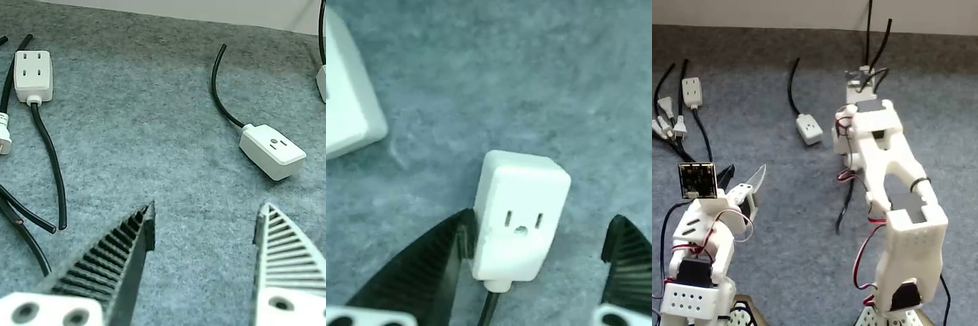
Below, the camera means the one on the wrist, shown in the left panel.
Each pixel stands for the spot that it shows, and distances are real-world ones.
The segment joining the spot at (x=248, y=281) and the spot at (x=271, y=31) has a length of 349mm.
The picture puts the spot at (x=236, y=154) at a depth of 263mm.
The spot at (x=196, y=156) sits 256mm from the camera.
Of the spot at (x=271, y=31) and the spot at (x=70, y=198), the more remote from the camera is the spot at (x=271, y=31).
